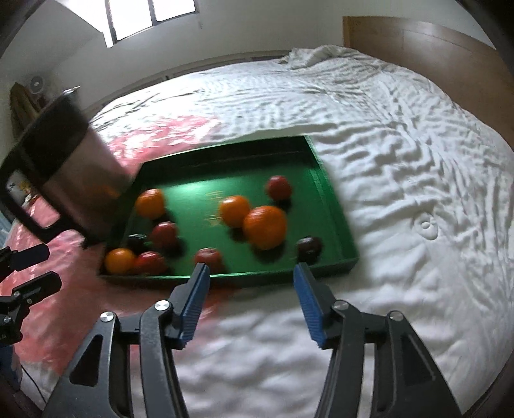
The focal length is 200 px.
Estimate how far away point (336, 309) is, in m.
0.071
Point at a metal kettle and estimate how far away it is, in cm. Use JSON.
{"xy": [88, 166], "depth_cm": 19.5}
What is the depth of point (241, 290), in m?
0.183
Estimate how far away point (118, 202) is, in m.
0.258
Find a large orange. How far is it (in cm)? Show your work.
Location: (265, 227)
Edge pixels: (243, 227), (286, 227)
Span in pixels = 286 − 243 = 43 px
Physical span ≈ 4.4 cm
Distance from the camera = focal length × physical span / span in pixels = 200 × 4.4 / 43 = 20.5 cm
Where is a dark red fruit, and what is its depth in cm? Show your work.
Location: (279, 189)
Edge pixels: (276, 175), (280, 201)
Span in pixels = √((280 − 276)² + (201 − 175)²) = 26 px
Physical span ≈ 3.2 cm
Distance from the camera = focal length × physical span / span in pixels = 200 × 3.2 / 26 = 24.6 cm
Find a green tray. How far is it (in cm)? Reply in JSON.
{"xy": [195, 179], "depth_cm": 30.4}
